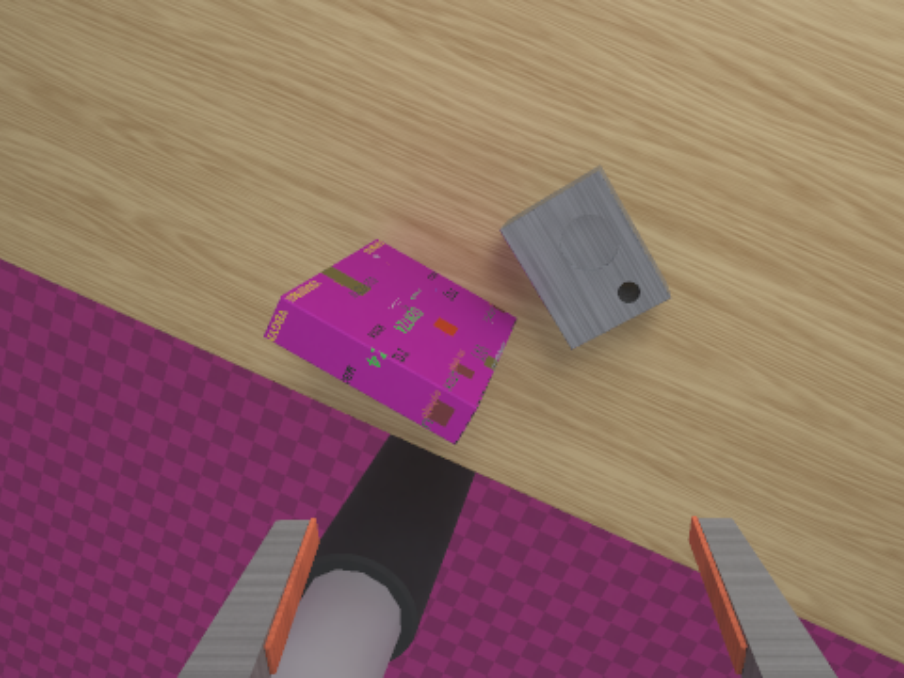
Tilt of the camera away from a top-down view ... 22°
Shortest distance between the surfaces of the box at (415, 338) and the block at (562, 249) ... 0.025 m
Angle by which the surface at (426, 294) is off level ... 90°
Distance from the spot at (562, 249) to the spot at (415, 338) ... 0.097 m
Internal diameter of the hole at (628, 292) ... 0.011 m
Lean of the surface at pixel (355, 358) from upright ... 90°
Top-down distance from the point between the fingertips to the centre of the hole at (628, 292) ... 0.032 m
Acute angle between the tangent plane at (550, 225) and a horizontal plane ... 1°
